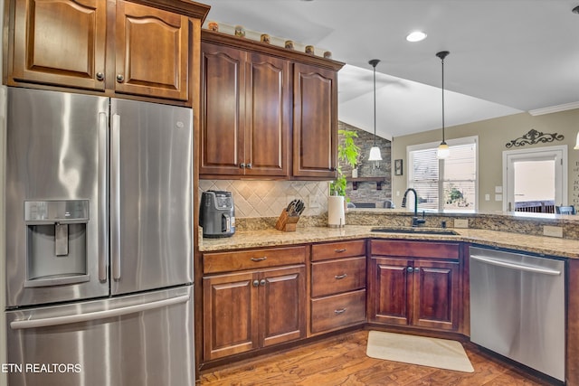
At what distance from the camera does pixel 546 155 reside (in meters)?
5.18

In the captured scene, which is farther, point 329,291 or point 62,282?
point 329,291

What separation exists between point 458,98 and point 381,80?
152 cm

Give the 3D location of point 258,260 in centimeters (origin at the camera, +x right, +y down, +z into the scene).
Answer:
(-22, 48, 219)

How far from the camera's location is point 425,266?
251cm

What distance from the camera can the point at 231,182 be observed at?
271 centimetres

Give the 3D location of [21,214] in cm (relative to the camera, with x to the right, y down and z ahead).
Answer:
(-126, 10, 144)

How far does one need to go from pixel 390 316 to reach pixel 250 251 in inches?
54.0

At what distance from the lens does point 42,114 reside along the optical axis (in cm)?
149

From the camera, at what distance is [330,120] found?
2873mm

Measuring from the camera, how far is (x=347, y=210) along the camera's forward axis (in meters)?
3.29

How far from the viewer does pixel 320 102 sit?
111 inches

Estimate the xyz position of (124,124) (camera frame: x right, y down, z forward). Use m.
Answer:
(-0.89, -0.37, 1.65)

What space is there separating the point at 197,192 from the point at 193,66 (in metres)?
0.80

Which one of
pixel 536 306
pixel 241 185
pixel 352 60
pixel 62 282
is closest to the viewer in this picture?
pixel 62 282

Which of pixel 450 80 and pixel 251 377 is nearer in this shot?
pixel 251 377

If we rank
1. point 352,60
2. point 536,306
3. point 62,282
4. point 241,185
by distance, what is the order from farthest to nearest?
point 352,60
point 241,185
point 536,306
point 62,282

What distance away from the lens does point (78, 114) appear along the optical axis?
5.08 feet

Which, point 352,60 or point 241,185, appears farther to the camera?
point 352,60

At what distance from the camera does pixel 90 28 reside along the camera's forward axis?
166cm

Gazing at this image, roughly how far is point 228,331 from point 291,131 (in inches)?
65.2

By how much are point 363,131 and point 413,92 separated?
2794mm

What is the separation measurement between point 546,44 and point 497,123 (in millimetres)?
3290
